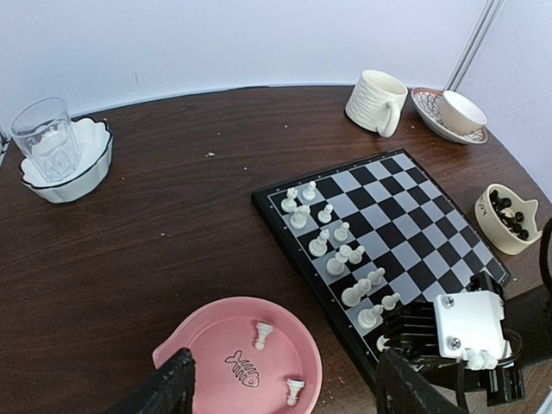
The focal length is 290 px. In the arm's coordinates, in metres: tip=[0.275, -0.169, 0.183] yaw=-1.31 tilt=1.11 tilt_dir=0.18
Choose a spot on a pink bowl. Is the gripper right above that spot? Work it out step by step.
Pink bowl: pixel (221, 329)
Going straight down, the gripper lands at: (255, 393)
Gap right in the image ≈ -0.034 m
Gap up in the image ≈ 0.057 m
Image right, in the arm's axes = (cos(yaw), sin(yaw)) = (cos(-1.31), sin(-1.31)) = (0.258, -0.966)
Image up, in the arm's axes = (-sin(yaw), cos(yaw)) = (0.966, 0.258)
Move = gap right × image right + gap up × image up = -0.034 × (0.258, -0.966) + 0.057 × (0.966, 0.258) = (0.046, 0.048) m
Target = tip + move = (0.275, -0.169) + (0.046, 0.048) = (0.321, -0.121) m
Length of the move = √(0.046² + 0.048²) = 0.066 m
Lined up (within 0.02 m)? 0.066 ≥ 0.02, so no
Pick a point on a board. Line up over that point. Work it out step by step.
Board: pixel (415, 233)
Going straight down, the gripper lands at: (255, 393)
Gap right in the image ≈ 0.193 m
Gap up in the image ≈ 0.185 m
Image right, in the arm's axes = (cos(yaw), sin(yaw)) = (cos(-1.31), sin(-1.31)) = (0.258, -0.966)
Image up, in the arm's axes = (-sin(yaw), cos(yaw)) = (0.966, 0.258)
Move = gap right × image right + gap up × image up = 0.193 × (0.258, -0.966) + 0.185 × (0.966, 0.258) = (0.229, -0.139) m
Target = tip + move = (0.275, -0.169) + (0.229, -0.139) = (0.504, -0.308) m
Length of the move = √(0.229² + (-0.139)²) = 0.268 m
Lined up before moving (within 0.02 m)? 0.268 ≥ 0.02, so no
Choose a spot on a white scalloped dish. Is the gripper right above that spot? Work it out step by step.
White scalloped dish: pixel (92, 135)
Going straight down, the gripper lands at: (255, 393)
Gap right in the image ≈ -0.260 m
Gap up in the image ≈ 0.288 m
Image right, in the arm's axes = (cos(yaw), sin(yaw)) = (cos(-1.31), sin(-1.31)) = (0.258, -0.966)
Image up, in the arm's axes = (-sin(yaw), cos(yaw)) = (0.966, 0.258)
Move = gap right × image right + gap up × image up = -0.260 × (0.258, -0.966) + 0.288 × (0.966, 0.258) = (0.211, 0.325) m
Target = tip + move = (0.275, -0.169) + (0.211, 0.325) = (0.486, 0.156) m
Length of the move = √(0.211² + 0.325²) = 0.387 m
Lined up (within 0.02 m)? 0.387 ≥ 0.02, so no
